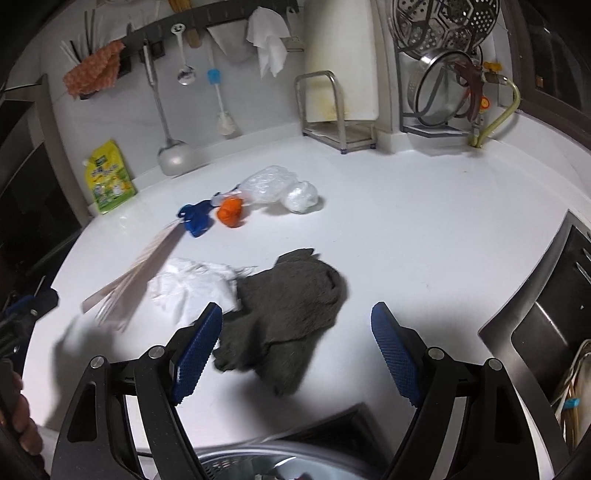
Check: pixel x=481, y=287 nearer than 4 inches to camera? Reply YES or NO.
Answer: NO
Does pixel x=249, y=258 sit beyond the 20 inches mark from the camera? Reply YES or NO.
Answer: NO
Estimate how far from the lens pixel x=334, y=113 is. I need it in inches.
Answer: 14.8 inches
